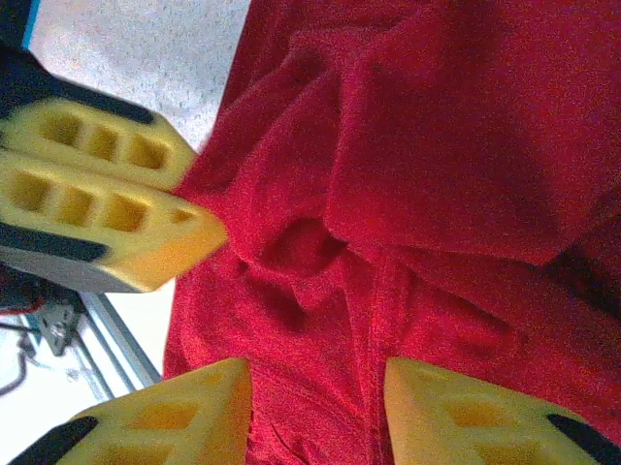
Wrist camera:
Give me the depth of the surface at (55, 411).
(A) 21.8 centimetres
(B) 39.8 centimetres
(B)

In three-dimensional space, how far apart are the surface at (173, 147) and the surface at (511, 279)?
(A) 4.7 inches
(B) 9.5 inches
(A)

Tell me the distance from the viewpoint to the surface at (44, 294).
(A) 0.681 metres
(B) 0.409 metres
(B)

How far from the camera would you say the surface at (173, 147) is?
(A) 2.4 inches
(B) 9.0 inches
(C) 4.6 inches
(C)

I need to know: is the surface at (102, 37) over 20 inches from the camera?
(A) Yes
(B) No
(B)

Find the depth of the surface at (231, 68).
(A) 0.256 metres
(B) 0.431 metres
(A)

